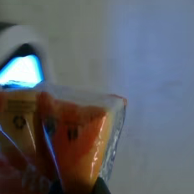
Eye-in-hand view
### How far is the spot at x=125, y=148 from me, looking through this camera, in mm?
The camera sees the spot at x=125, y=148 at a depth of 252 mm.

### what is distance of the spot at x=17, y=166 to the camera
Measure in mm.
As far as I can tell, the spot at x=17, y=166 is 92 mm from the camera.

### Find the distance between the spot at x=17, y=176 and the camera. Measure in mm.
The scene depth at the spot at x=17, y=176 is 93 mm.

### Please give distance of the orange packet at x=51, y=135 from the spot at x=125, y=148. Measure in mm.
The distance of the orange packet at x=51, y=135 from the spot at x=125, y=148 is about 178 mm.

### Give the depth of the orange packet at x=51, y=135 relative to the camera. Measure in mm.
The distance from the camera to the orange packet at x=51, y=135 is 82 mm.

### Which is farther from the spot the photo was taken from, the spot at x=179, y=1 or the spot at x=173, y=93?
Comparing the spot at x=179, y=1 with the spot at x=173, y=93, the object at greater depth is the spot at x=173, y=93.

